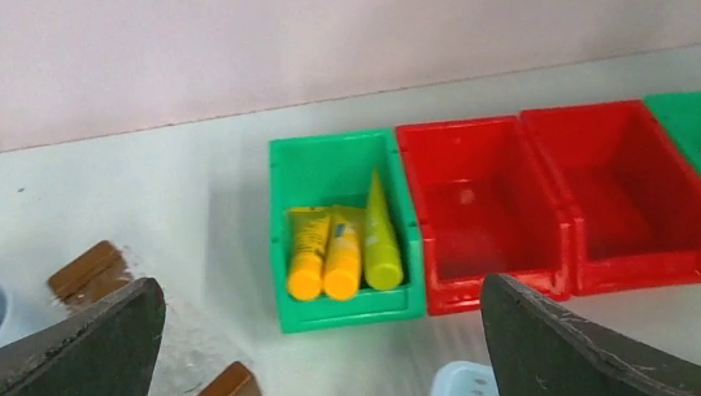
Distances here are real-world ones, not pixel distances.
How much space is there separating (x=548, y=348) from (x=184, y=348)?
1.386 ft

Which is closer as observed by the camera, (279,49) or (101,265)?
(101,265)

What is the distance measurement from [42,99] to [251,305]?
379 mm

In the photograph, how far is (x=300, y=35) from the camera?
0.660 meters

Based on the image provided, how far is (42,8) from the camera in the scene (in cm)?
57.9

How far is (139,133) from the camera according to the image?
68.3 cm

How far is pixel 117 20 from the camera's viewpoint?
0.605m

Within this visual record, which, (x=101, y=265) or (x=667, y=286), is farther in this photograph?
(x=667, y=286)

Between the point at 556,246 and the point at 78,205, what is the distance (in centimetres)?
48.9

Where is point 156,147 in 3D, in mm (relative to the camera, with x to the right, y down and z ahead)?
(-233, -60, 663)

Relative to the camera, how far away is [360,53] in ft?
2.268

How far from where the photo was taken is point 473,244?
538 mm

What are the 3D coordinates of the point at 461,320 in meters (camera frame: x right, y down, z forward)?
(0.096, 0.106, 0.486)

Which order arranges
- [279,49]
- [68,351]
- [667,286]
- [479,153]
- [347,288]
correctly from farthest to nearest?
[279,49], [479,153], [667,286], [347,288], [68,351]

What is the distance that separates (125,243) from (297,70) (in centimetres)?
29.1

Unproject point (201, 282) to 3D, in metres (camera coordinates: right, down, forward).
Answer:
(-0.142, 0.081, 0.525)

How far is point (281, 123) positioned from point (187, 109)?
12.3 centimetres

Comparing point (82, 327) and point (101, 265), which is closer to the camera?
point (82, 327)

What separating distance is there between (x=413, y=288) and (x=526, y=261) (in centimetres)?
13.1

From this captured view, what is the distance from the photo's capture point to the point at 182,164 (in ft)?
2.103

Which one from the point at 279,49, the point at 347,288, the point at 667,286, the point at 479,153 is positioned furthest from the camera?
the point at 279,49

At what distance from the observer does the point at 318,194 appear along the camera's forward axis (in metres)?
0.577

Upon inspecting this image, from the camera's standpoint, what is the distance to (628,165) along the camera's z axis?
1.863ft
